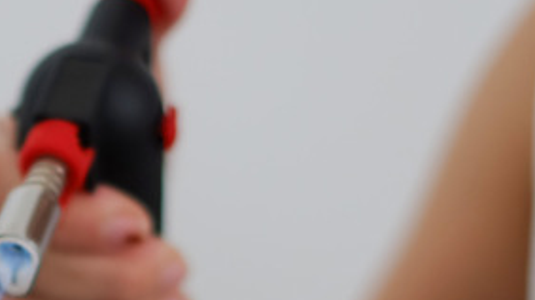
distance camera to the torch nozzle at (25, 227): 400 mm
